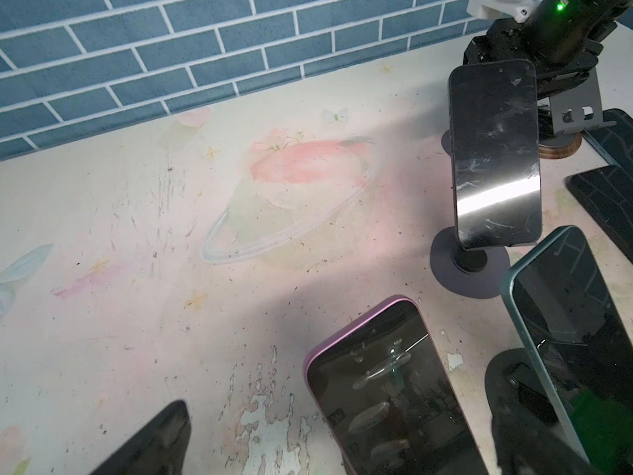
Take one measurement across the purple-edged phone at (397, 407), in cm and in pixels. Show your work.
True size ≈ 7.2 cm
Opposite edges: (333, 435), (451, 384)
Apparent size = √((451 - 333)² + (435 - 384)²) = 129 px
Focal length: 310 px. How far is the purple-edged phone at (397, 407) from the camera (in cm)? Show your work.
Distance = focal length · true size / apparent size = 310 · 7.2 / 129 = 17.3 cm
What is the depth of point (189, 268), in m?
0.35
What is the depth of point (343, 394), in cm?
16.0
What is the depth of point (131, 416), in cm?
27.7
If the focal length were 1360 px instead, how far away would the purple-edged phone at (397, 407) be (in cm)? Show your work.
Distance = focal length · true size / apparent size = 1360 · 7.2 / 129 = 75.9 cm
